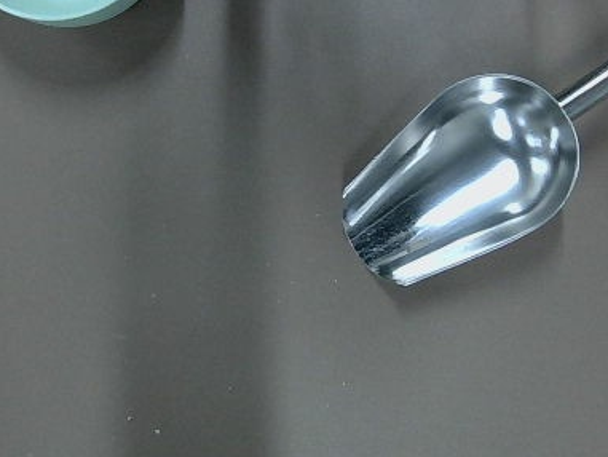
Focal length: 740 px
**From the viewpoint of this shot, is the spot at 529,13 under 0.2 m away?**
Nope.

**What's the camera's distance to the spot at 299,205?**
47.0 cm.

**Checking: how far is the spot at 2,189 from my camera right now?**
Estimated at 48.4 cm.

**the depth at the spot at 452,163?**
It's about 44.2 cm away.

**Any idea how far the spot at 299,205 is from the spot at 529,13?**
It's about 19.6 cm.

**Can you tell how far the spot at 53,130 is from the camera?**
Maybe 48.6 cm.

